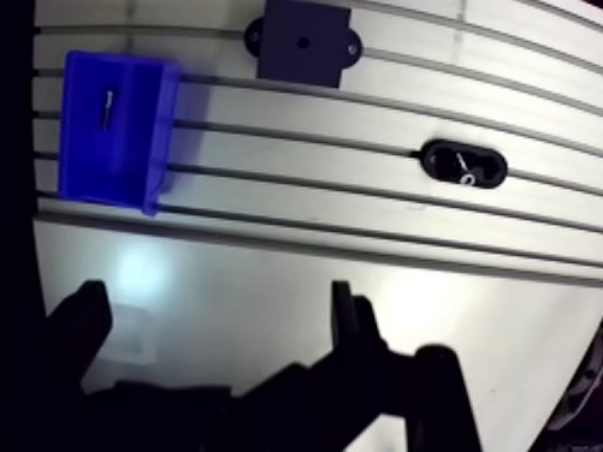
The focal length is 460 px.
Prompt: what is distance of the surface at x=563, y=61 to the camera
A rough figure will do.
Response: In camera coordinates, the surface at x=563, y=61 has a depth of 0.44 meters.

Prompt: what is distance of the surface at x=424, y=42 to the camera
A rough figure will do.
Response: In camera coordinates, the surface at x=424, y=42 has a depth of 0.44 meters.

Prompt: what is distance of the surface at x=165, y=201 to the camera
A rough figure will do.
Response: In camera coordinates, the surface at x=165, y=201 has a depth of 0.51 meters.

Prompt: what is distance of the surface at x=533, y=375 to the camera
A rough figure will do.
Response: In camera coordinates, the surface at x=533, y=375 has a depth of 0.60 meters.

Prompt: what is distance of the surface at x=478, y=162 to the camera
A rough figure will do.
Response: In camera coordinates, the surface at x=478, y=162 has a depth of 0.47 meters.

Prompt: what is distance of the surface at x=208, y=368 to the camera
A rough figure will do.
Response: In camera coordinates, the surface at x=208, y=368 has a depth of 0.59 meters.

